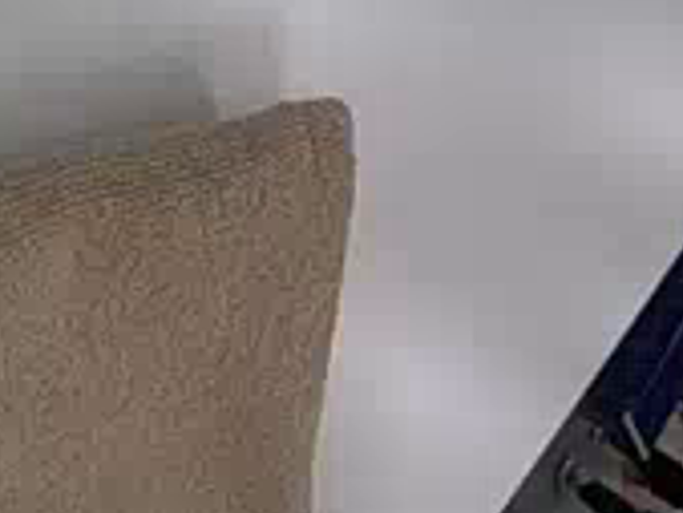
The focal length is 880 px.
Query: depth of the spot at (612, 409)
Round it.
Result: approx. 201cm
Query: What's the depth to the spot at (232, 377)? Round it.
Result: approx. 26cm
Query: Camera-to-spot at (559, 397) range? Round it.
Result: approx. 61cm
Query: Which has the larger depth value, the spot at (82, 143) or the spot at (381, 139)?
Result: the spot at (381, 139)
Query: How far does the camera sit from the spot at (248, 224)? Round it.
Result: approx. 23cm
